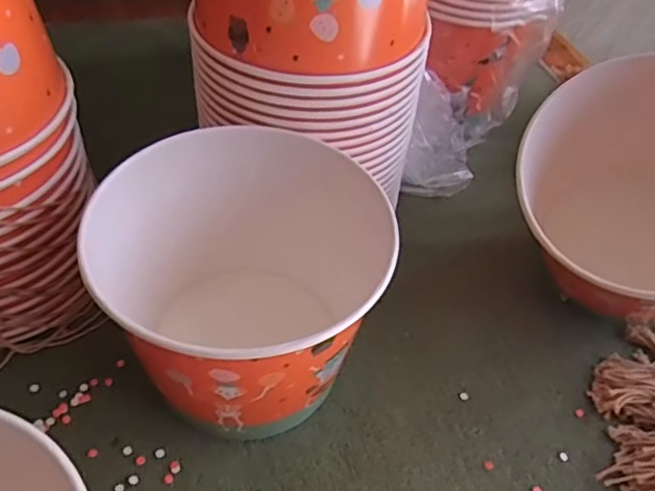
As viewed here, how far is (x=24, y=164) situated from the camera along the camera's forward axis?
35.0 cm

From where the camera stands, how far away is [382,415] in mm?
411

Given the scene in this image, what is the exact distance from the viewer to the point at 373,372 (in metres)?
0.433

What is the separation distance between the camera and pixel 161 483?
0.368 metres

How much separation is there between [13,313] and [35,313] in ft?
0.050

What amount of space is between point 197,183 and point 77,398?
0.530 ft

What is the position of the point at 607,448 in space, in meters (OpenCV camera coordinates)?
(0.187, 0.135, 0.407)

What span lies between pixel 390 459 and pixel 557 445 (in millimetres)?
113

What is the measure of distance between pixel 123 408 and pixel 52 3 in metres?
0.583

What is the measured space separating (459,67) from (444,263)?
0.602 feet

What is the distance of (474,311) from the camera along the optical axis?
485 mm

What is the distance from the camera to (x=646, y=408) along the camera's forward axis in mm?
415

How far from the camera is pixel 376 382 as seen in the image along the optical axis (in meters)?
0.428

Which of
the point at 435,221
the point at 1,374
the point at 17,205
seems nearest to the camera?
the point at 17,205

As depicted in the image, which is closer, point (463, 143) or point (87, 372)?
point (87, 372)

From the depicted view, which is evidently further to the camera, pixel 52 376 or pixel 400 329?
pixel 400 329

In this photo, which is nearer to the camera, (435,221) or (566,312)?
(566,312)

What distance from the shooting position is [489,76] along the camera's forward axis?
0.555 metres

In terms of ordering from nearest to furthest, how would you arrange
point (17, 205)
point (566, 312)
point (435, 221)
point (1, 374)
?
point (17, 205) → point (1, 374) → point (566, 312) → point (435, 221)

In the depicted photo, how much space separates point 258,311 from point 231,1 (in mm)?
212

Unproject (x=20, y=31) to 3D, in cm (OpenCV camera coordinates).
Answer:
(-16.4, -11.4, 32.4)

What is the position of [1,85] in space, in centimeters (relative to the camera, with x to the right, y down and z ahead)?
(-17.0, -8.4, 31.8)

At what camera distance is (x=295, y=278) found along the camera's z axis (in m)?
0.443
